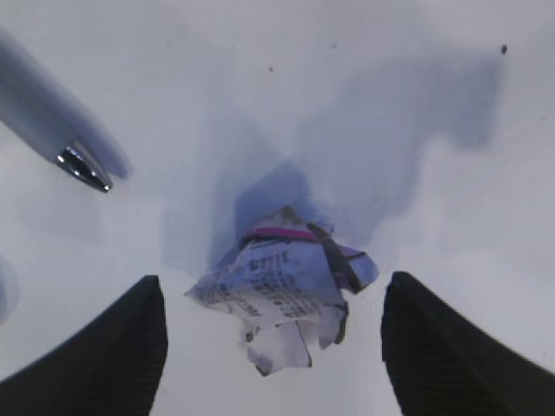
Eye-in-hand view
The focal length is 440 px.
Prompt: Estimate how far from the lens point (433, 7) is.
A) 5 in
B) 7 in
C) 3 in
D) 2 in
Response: A)

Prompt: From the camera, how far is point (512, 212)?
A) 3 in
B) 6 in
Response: B)

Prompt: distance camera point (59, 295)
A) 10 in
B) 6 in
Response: B)

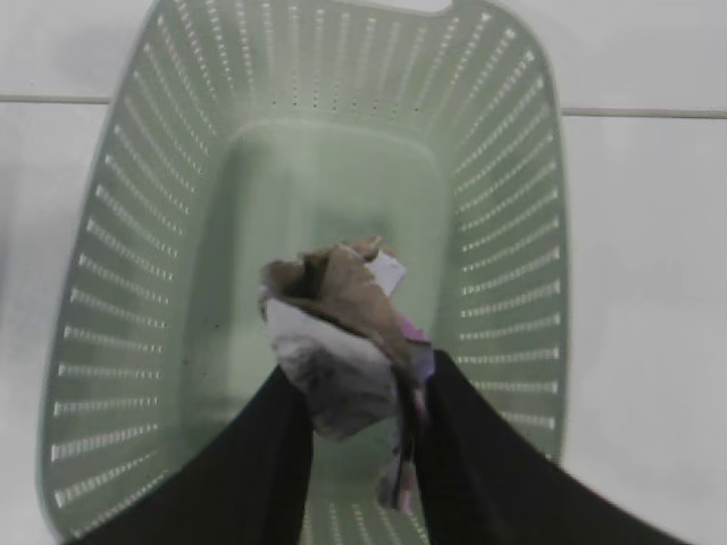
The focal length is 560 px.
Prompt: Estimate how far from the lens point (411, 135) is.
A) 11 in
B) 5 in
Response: A)

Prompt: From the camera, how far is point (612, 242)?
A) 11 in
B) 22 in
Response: A)

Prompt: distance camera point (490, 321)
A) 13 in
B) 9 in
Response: B)

